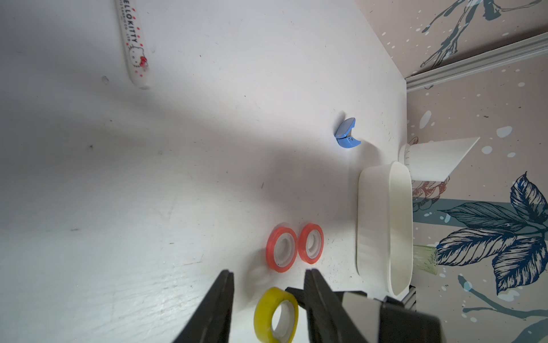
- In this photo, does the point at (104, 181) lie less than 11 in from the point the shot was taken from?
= Yes.
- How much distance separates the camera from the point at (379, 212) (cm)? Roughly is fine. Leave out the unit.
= 36
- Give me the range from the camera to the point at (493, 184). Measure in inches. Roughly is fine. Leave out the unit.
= 23
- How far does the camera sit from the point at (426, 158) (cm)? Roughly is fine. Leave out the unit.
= 57
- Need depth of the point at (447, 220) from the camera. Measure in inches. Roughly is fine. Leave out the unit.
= 26
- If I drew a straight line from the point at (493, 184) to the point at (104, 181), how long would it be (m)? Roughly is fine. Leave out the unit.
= 0.93
